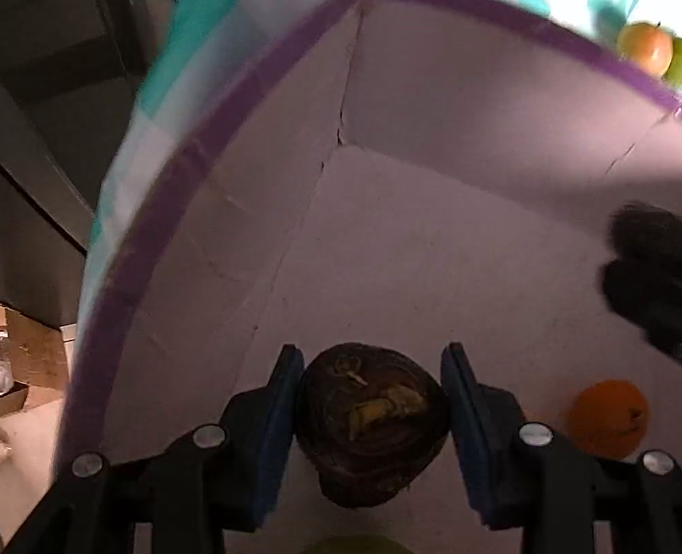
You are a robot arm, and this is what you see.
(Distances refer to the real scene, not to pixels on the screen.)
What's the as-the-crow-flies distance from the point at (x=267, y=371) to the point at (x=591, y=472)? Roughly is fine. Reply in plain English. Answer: The point at (x=591, y=472) lies at a distance from the point at (x=267, y=371) of about 6 inches.
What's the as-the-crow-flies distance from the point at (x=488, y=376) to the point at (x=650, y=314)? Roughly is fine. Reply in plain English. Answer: The point at (x=650, y=314) lies at a distance from the point at (x=488, y=376) of about 5 inches.
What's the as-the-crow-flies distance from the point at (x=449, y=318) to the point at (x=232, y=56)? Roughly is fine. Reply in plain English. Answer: The point at (x=232, y=56) lies at a distance from the point at (x=449, y=318) of about 6 inches.
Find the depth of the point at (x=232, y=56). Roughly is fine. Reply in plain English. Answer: The point at (x=232, y=56) is at a depth of 5 inches.
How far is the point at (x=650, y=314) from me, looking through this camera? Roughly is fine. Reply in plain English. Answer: The point at (x=650, y=314) has a depth from the camera of 4 inches.
